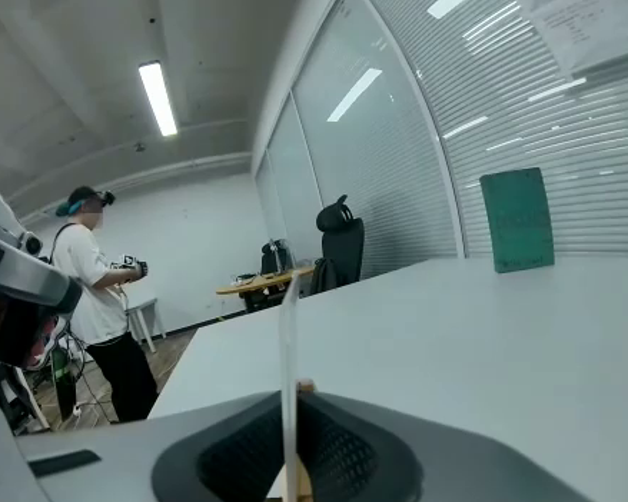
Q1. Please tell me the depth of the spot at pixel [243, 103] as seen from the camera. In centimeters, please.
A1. approx. 333.4 cm

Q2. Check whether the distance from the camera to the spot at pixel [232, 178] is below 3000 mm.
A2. no

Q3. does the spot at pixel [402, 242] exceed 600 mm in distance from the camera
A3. yes

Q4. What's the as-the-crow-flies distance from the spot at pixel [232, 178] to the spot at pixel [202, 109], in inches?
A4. approx. 53.0 in

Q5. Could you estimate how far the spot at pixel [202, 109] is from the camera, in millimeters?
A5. approx. 3095 mm

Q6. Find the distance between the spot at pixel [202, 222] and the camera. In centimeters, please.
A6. approx. 373.1 cm

